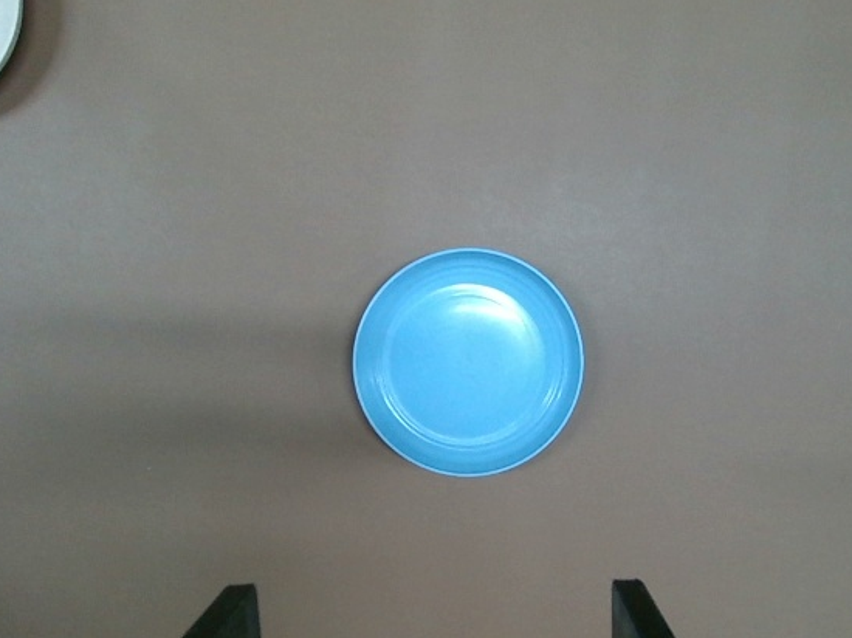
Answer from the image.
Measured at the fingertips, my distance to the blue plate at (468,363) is 15 in.
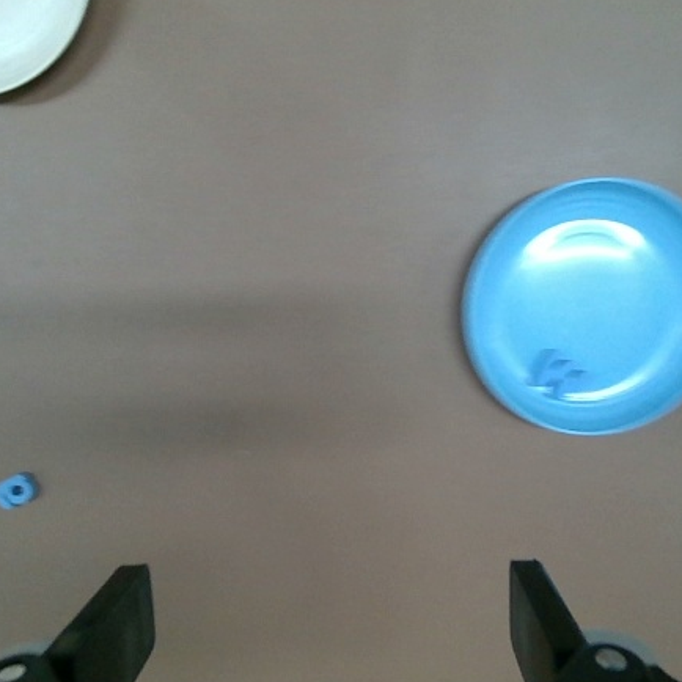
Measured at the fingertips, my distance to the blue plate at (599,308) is 15 in.
